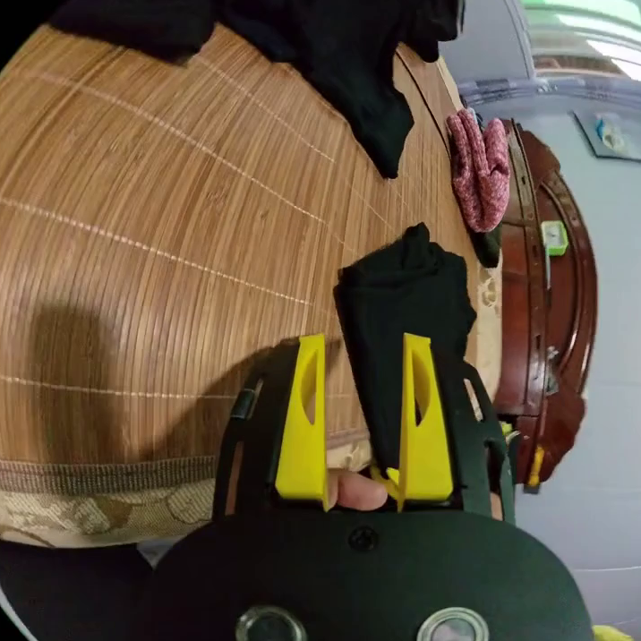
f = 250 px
Estimate the distance from the camera to the spot at pixel (334,127). Give it in mm. Number only.
Answer: 241
Estimate the distance from the camera to the spot at pixel (463,156). Give it in mm. Number only.
Answer: 640
Estimate the distance from the camera to the spot at pixel (175,281). Give it in mm. Number only.
Answer: 133
